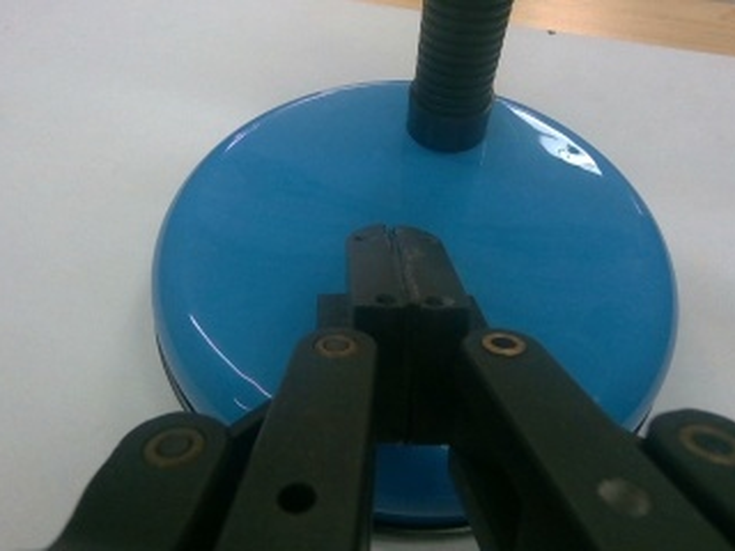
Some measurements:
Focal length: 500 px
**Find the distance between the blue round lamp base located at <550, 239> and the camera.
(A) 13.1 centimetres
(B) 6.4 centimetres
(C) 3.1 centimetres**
(A) 13.1 centimetres

